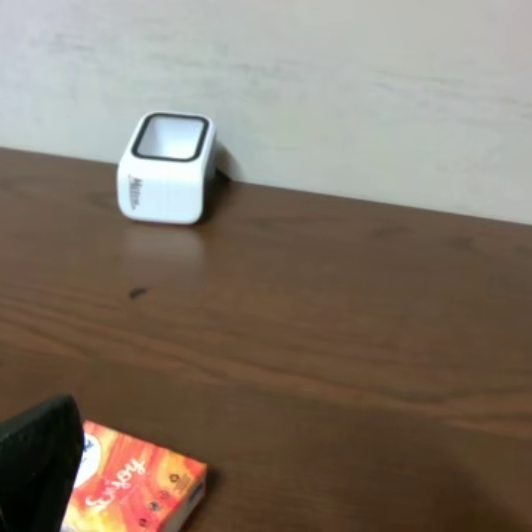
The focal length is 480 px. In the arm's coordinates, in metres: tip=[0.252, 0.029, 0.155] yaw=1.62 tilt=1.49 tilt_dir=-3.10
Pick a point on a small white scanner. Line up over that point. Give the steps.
Small white scanner: at (166, 164)
Spot straight below the gripper: below the image
Error right in the image: about -0.150 m
Error up in the image: about 0.404 m
Image right, in the arm's axes = (cos(yaw), sin(yaw)) = (cos(1.62), sin(1.62)) = (-0.049, 0.999)
Image up, in the arm's axes = (-sin(yaw), cos(yaw)) = (-0.999, -0.049)
Move = error right * image right + error up * image up = -0.150 * (-0.049, 0.999) + 0.404 * (-0.999, -0.049) = (-0.396, -0.170) m
Target = tip + move = (0.252, 0.029) + (-0.396, -0.170) = (-0.144, -0.141) m
Length of the move = sqrt((-0.396)^2 + (-0.170)^2) = 0.431 m
Already lined up (within 0.02 m)? 0.431 >= 0.02, so no
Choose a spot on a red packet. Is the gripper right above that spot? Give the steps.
Red packet: at (139, 482)
Spot straight below the gripper: below the image
Error right in the image: about -0.076 m
Error up in the image: about 0.078 m
Image right, in the arm's axes = (cos(yaw), sin(yaw)) = (cos(1.62), sin(1.62)) = (-0.049, 0.999)
Image up, in the arm's axes = (-sin(yaw), cos(yaw)) = (-0.999, -0.049)
Move = error right * image right + error up * image up = -0.076 * (-0.049, 0.999) + 0.078 * (-0.999, -0.049) = (-0.074, -0.080) m
Target = tip + move = (0.252, 0.029) + (-0.074, -0.080) = (0.178, -0.051) m
Length of the move = sqrt((-0.074)^2 + (-0.080)^2) = 0.109 m
Lined up (within 0.02 m)? 0.109 >= 0.02, so no
